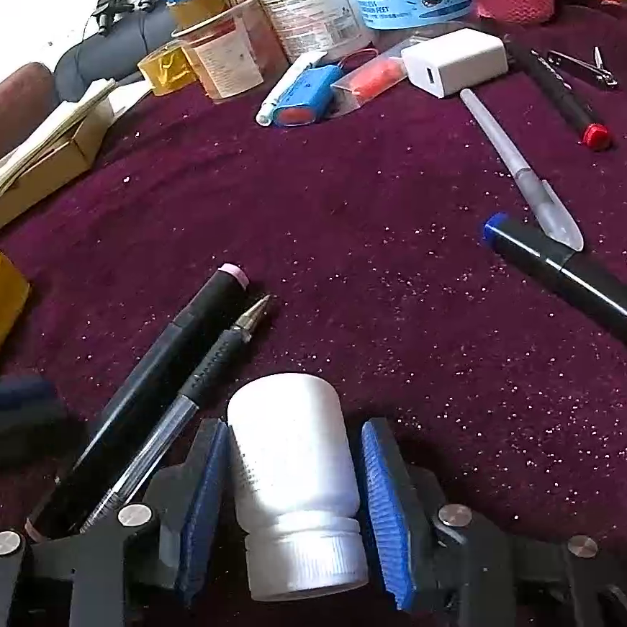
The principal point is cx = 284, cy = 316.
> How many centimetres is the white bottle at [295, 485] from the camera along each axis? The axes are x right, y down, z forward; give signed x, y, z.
(0.2, 3.9, 10.0)
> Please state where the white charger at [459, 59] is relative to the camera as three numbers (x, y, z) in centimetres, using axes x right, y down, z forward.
(10.5, -16.1, 22.3)
